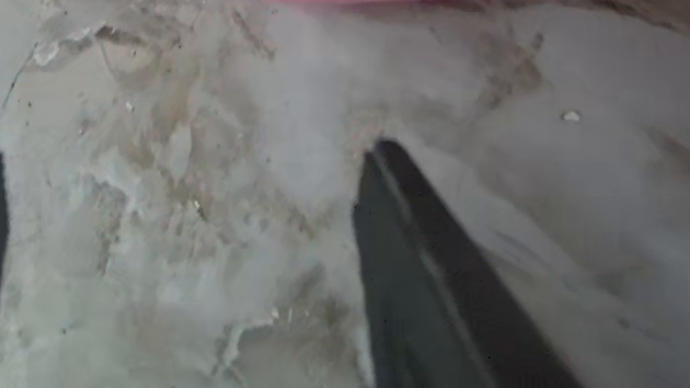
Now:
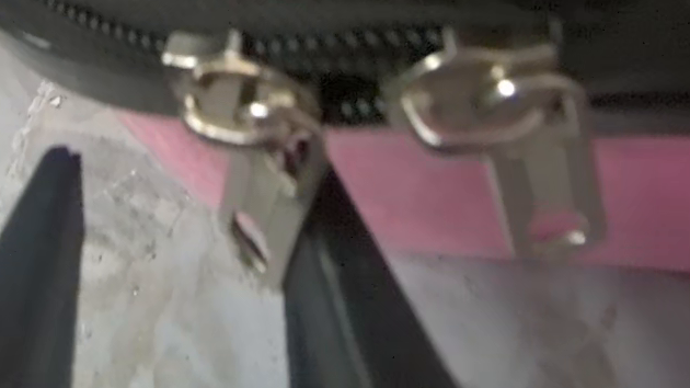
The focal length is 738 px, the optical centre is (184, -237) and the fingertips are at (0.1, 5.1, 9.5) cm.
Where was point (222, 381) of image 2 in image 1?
[247, 125]
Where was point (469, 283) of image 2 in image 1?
[433, 31]
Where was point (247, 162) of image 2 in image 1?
out of view
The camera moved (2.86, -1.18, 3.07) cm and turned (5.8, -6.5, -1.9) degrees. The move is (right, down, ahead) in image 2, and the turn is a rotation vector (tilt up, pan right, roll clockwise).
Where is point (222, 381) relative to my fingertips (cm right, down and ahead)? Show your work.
In image 1: (247, 125)
Lens distortion: small
Without the rotation = (247, 125) rotated by (-5.8, 6.5, 1.9) degrees = (324, 233)
Shift in y = 233 - 381 = -148 px
Pixels from centre = 233 - (-237) = 470 px
Depth = (focal length * move down - pixels from centre * move ahead) / shift = (738 * (-1.18) - 470 * 3.07) / (-148) = (-870.84 - 1442.9) / (-148) = -2313.74 / (-148) = 15.6 cm
Right of the camera: about 0.8 cm
Down from the camera: about 12.2 cm
Offset = (right, down, depth) - fingertips = (0.8, 12.2, 15.6) - (0.1, 5.1, 9.5) = (0.7, 7.1, 6.1) cm
If I closed now, would that point be between the fingertips? no
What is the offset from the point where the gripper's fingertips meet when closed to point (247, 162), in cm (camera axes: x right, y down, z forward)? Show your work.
In image 1: out of view, so can't triangulate
Depth: about 7.8 cm
Right of the camera: about 0.7 cm
Down from the camera: about 3.9 cm
Offset = (right, down, depth) - fingertips = (0.7, 3.9, 7.8) - (0.1, 5.1, 9.5) = (0.6, -1.2, -1.7) cm
If I closed now, would that point be between the fingertips? no
